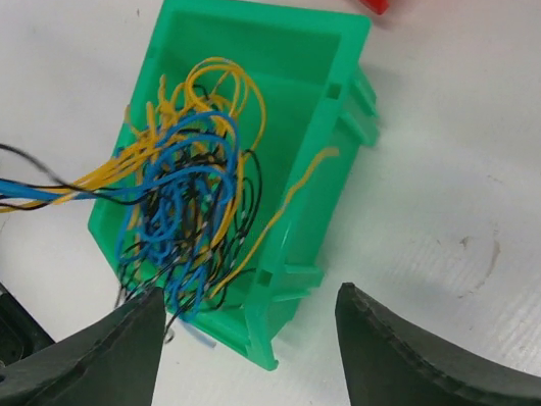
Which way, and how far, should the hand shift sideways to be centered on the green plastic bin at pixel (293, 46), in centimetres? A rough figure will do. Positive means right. +2
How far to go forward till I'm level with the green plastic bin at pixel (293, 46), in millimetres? 142
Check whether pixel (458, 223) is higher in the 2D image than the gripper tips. yes
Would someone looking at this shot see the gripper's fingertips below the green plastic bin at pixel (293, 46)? yes
